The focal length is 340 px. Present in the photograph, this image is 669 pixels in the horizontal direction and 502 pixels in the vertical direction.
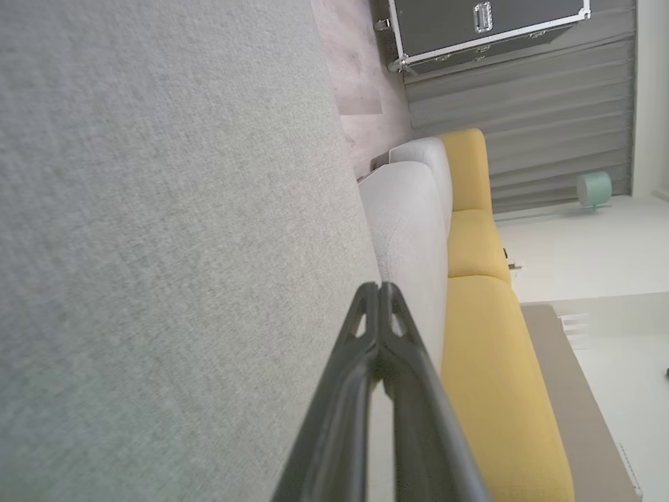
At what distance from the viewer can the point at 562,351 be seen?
1.423 metres

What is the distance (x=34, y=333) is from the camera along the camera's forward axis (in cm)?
10.4

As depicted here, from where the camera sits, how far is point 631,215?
255.6cm

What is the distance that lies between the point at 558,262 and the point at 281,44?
248.4 centimetres

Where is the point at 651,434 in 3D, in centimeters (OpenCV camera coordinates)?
(130.1, 75.5, 117.9)

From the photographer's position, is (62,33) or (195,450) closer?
(62,33)

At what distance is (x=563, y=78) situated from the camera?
2.870 m

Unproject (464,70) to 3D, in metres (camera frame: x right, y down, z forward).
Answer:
(1.218, -1.698, 3.115)

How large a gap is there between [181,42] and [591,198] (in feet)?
11.220

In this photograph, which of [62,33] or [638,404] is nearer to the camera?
[62,33]

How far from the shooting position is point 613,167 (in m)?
2.988

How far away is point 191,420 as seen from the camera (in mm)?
145

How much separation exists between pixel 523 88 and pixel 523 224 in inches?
49.58

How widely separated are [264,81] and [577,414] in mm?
1465

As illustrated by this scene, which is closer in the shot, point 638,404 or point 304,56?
point 304,56

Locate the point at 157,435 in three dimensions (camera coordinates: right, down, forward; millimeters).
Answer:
(-67, 70, 132)

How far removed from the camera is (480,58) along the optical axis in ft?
9.188

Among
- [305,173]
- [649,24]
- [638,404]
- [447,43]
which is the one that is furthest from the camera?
[649,24]

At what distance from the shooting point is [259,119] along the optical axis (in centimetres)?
22.0

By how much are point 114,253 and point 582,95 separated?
3871mm

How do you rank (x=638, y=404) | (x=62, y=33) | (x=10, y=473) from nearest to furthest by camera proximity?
(x=10, y=473)
(x=62, y=33)
(x=638, y=404)

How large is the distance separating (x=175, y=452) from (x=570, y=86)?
3.856 m

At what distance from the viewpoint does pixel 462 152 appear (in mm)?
2597
